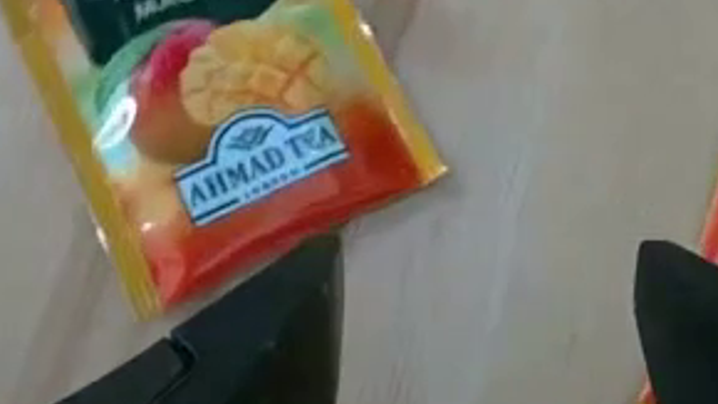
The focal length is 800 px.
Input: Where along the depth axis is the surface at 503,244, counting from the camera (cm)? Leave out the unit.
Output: 16.0
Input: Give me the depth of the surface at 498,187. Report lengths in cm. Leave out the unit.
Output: 16.3
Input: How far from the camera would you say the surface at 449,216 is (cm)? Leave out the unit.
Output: 16.2
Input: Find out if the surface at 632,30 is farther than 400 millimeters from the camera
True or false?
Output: False.
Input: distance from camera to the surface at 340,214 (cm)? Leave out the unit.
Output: 15.9
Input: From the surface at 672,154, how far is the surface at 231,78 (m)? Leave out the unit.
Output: 0.094
